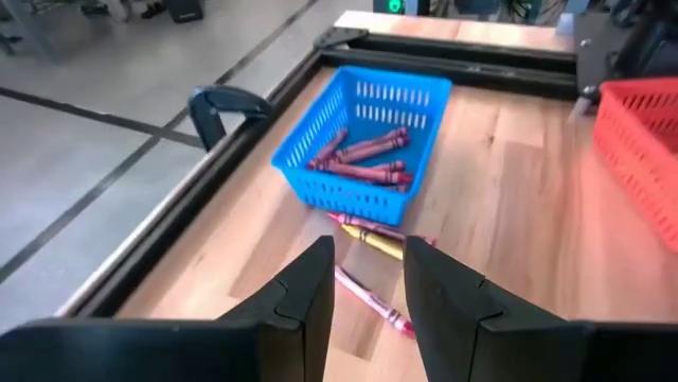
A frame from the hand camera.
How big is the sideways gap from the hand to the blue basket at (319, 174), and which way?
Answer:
2.7cm to the left
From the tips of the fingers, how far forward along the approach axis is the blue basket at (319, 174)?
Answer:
14.3cm
